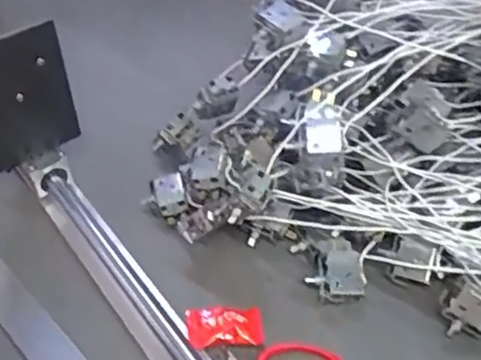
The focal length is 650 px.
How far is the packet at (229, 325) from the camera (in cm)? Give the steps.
Opposite edges: (186, 329), (262, 324)
Actual span ≈ 6.8 cm
Span in pixels = √((262 - 186)² + (329 - 324)²) = 76 px
Depth = focal length × actual span / span in pixels = 650 × 6.8 / 76 = 58.2 cm
